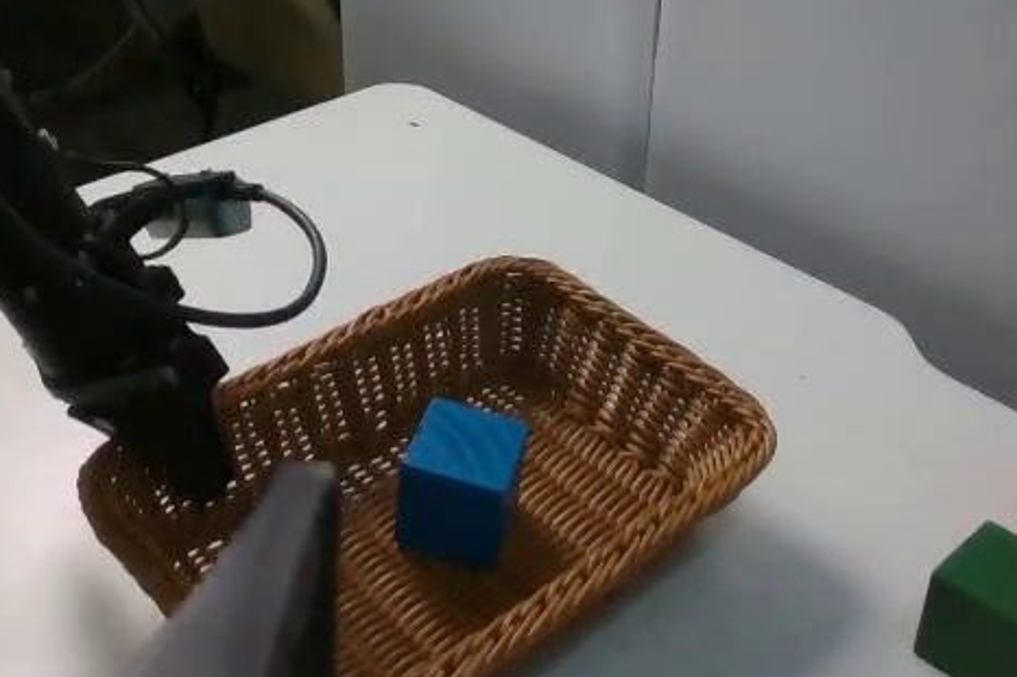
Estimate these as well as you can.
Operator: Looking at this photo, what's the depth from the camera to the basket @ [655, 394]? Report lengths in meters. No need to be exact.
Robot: Close to 0.69 m.
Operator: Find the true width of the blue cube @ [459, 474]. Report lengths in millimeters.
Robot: 53 mm wide.
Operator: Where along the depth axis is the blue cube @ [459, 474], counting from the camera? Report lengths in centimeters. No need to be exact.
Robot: Around 61 cm.
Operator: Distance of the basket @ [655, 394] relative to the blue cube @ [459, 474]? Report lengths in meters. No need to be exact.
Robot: Approximately 0.13 m.
